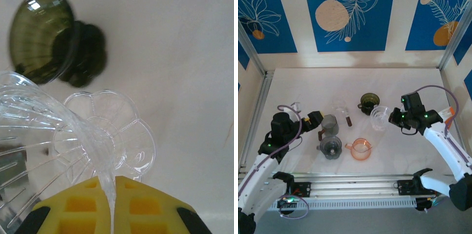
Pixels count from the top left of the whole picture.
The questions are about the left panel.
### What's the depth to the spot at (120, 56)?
Approximately 10.2 in.

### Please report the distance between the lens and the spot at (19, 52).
Approximately 9.3 in.

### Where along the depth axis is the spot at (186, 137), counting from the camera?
Approximately 8.9 in.

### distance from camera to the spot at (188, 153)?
Approximately 8.9 in.

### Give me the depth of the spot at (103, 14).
Approximately 10.5 in.

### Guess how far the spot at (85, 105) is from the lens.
Approximately 11.1 in.

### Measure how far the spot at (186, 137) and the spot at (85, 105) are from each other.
Approximately 5.7 in.

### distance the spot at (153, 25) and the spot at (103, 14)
Approximately 3.0 in.

